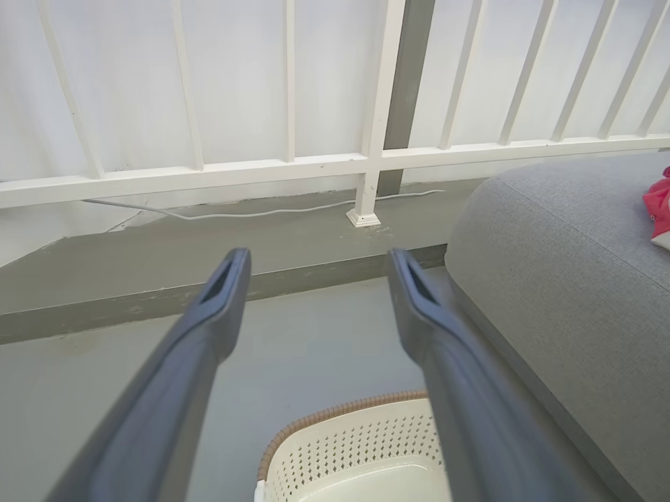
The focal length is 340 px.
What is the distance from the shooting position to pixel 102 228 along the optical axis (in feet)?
2.576

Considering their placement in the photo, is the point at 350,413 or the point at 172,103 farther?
the point at 172,103

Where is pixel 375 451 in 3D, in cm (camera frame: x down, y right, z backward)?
(28.3, 5.7, -49.1)

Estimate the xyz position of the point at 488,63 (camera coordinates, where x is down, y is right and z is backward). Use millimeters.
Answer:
(-538, 438, -983)

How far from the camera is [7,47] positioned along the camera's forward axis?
1.713 feet

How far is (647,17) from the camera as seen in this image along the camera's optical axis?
93.7cm

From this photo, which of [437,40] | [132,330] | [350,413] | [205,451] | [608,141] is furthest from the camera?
[608,141]

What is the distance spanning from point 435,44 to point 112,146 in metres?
0.859

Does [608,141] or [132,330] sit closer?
[132,330]

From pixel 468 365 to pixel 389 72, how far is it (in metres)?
0.726

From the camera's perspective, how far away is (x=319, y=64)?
852 millimetres

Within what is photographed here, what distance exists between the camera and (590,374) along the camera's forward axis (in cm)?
44.8

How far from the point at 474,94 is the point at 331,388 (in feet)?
3.027

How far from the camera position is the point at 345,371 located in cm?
62.6

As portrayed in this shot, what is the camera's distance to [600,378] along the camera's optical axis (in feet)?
1.438

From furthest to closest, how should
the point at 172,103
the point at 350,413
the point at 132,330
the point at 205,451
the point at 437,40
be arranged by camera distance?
the point at 437,40 > the point at 172,103 > the point at 132,330 > the point at 205,451 > the point at 350,413

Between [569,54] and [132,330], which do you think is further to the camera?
[569,54]

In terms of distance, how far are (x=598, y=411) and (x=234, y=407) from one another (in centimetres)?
50.9

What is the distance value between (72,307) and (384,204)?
770mm

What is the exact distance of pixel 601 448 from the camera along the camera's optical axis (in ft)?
1.481

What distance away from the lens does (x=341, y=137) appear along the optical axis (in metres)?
0.993

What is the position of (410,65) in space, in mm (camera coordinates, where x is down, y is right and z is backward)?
(-478, 192, -877)

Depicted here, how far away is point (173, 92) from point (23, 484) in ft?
2.580
